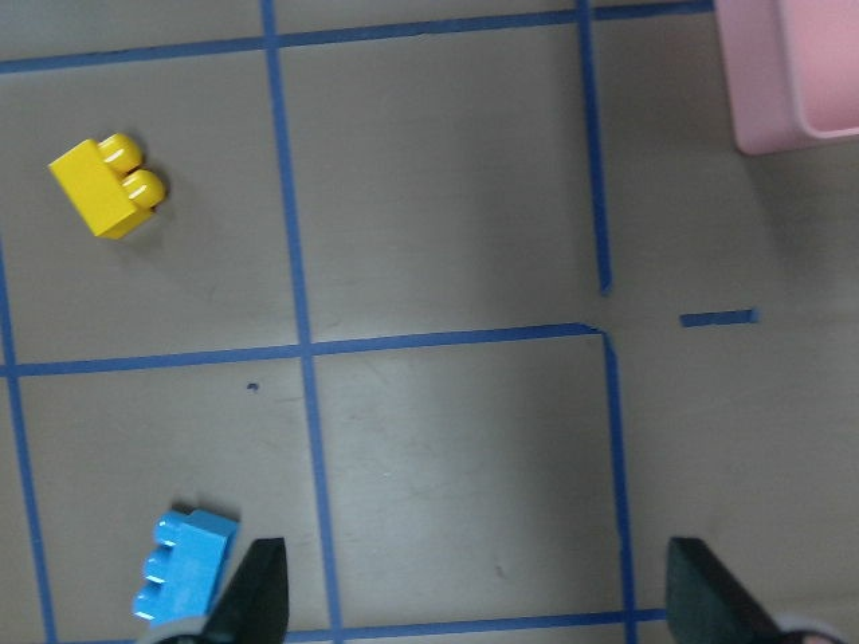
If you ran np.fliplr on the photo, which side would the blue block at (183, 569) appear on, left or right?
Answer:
right
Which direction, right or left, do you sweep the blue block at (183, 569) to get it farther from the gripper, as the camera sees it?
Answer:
left
